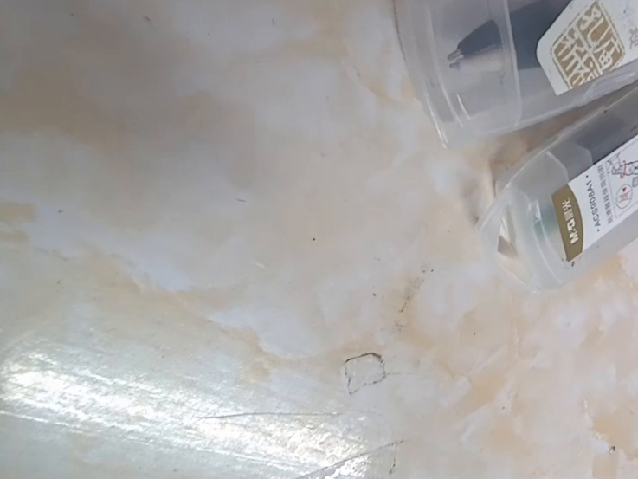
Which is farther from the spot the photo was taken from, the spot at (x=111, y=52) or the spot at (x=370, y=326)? the spot at (x=370, y=326)
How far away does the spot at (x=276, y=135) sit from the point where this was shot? about 5.7 inches
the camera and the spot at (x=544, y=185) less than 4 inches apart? no
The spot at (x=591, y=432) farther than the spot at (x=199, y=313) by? about 2.9 inches
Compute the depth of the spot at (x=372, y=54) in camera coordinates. about 5.7 inches
